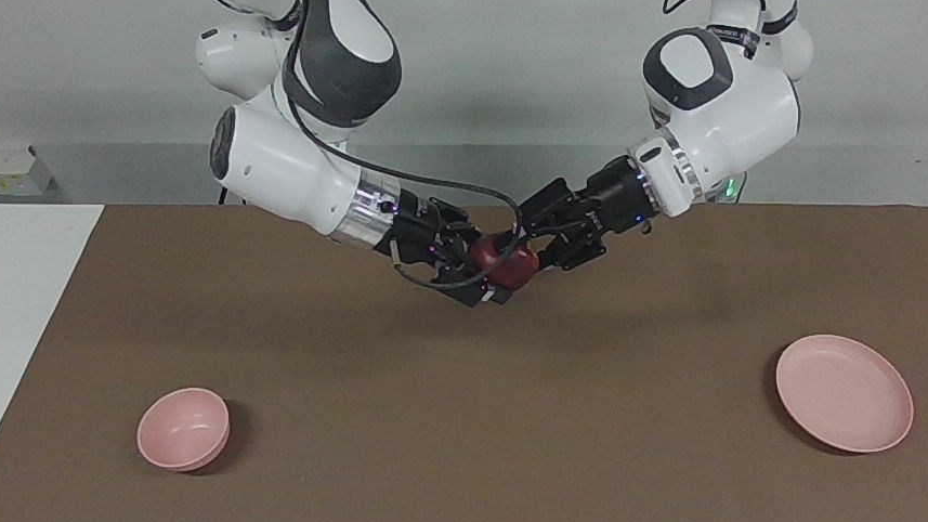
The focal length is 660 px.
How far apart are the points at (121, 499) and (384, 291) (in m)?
0.489
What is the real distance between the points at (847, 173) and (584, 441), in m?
1.577
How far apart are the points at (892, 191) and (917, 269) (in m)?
1.129
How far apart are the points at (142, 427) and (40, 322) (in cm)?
33.2
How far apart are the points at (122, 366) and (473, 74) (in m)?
1.146
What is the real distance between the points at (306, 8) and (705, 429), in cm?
75.1
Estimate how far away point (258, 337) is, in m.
1.062
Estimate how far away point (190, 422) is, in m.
0.960
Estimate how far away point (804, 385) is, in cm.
101.1
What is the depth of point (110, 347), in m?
1.046
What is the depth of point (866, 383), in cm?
101.6
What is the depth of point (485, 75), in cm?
174.7
